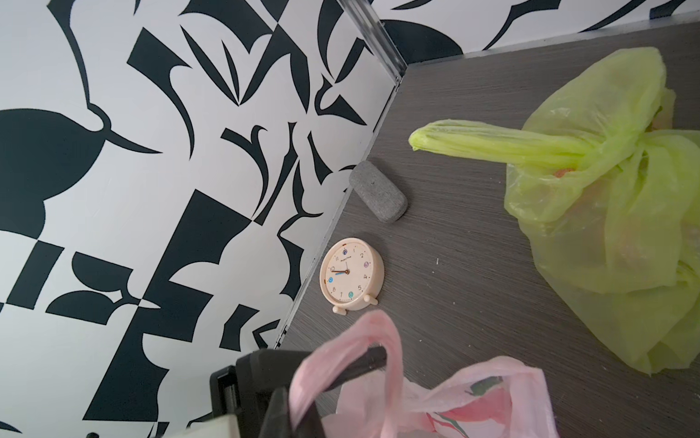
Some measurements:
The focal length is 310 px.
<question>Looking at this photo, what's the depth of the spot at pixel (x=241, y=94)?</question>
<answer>54.8 cm</answer>
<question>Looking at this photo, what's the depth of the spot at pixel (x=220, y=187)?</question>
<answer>55.2 cm</answer>
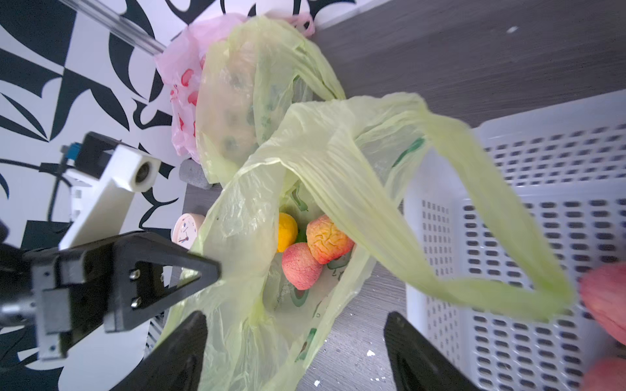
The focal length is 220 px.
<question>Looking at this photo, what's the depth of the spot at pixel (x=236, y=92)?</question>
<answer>49.3 cm</answer>
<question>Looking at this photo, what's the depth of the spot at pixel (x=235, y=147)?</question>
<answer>48.9 cm</answer>
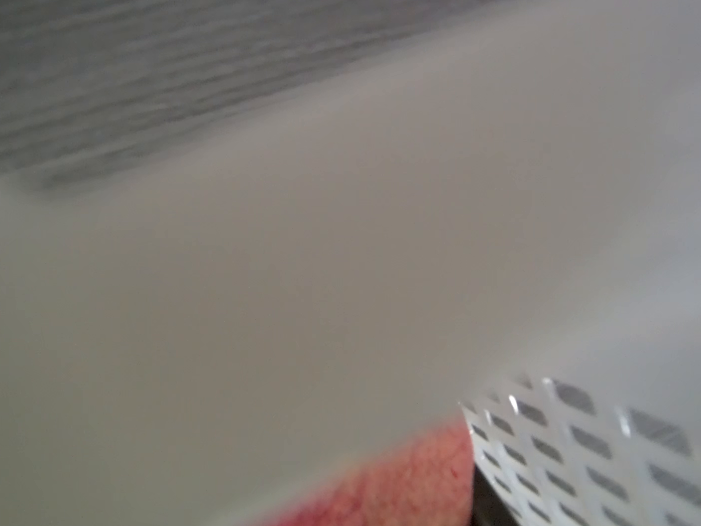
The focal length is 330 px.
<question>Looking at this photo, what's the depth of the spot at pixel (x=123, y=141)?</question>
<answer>9.7 cm</answer>
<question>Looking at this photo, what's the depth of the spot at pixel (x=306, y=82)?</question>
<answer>10.2 cm</answer>
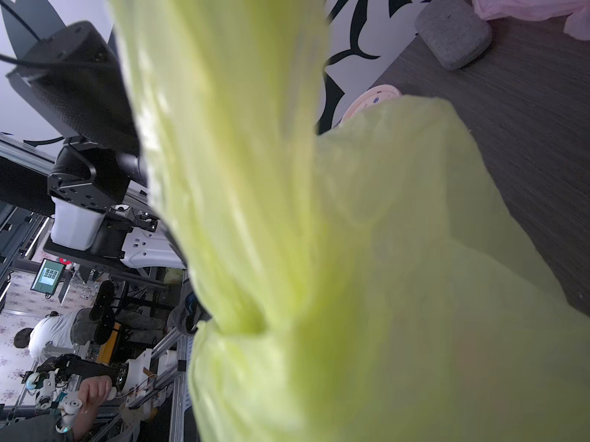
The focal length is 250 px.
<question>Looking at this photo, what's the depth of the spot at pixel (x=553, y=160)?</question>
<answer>30.8 cm</answer>
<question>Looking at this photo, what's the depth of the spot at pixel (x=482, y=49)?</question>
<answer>38.8 cm</answer>
